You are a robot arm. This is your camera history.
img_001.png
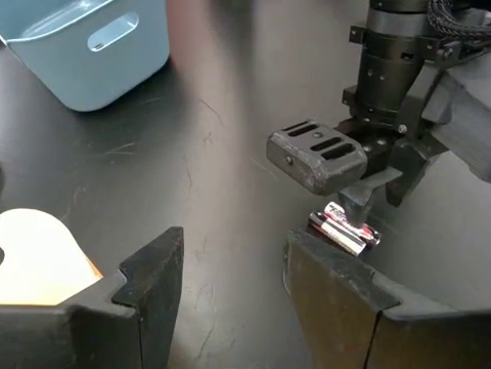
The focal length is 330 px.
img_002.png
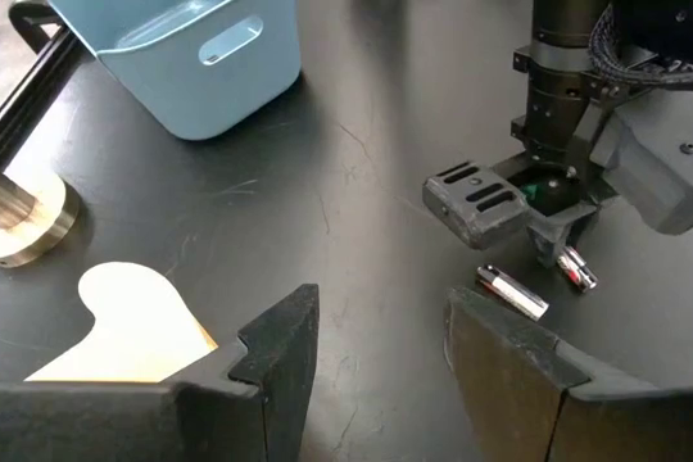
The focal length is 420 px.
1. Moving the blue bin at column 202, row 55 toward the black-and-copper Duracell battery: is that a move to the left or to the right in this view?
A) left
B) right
B
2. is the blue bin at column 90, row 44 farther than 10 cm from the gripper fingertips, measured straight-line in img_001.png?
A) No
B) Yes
B
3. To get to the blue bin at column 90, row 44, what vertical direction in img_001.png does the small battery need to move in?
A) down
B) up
B
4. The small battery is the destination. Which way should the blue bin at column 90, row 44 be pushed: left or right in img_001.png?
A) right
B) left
A
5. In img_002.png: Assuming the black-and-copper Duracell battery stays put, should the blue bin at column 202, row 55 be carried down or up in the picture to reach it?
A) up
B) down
B
